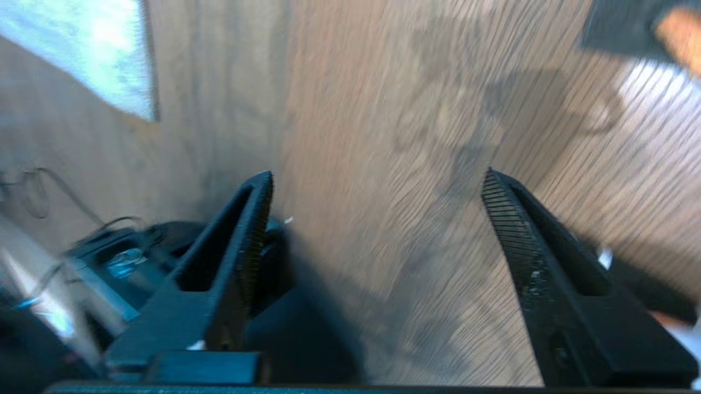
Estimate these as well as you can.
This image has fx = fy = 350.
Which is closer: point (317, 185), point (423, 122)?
point (423, 122)

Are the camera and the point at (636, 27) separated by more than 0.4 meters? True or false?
False.

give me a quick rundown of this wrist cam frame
Two dark ridged gripper fingers reach in from the bottom, open, over a brown wood-grain surface with nothing held between them. There's a pale bluish item at the top left, dark equipment and a thin cable at the lower left, and a dark patch with something orange on it at the top right. The picture is a bit blurry, with shadows and some glare on the surface.

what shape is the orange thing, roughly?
The part in view looks rounded and elongated, cut off by the frame edge.

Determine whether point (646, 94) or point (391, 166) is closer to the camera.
point (646, 94)

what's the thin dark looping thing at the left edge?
a cable or wire

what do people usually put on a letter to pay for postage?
a stamp

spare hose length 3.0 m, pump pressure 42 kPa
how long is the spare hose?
The spare hose is 3.0 m long.

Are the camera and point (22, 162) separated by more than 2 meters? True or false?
False.

